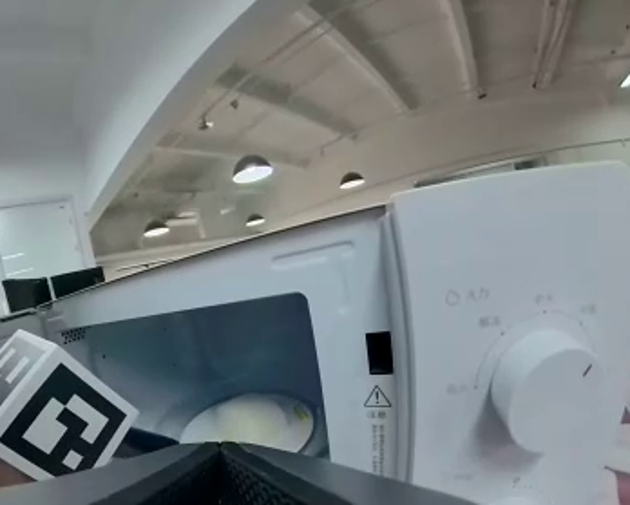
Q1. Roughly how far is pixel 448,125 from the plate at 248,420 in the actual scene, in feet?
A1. My estimate is 19.1 ft.

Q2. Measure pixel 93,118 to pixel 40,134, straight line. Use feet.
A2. Best guess: 2.9 ft.

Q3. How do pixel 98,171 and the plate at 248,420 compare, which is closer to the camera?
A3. The plate at 248,420 is the nearer one.

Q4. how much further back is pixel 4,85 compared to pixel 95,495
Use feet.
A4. 4.8 ft farther.

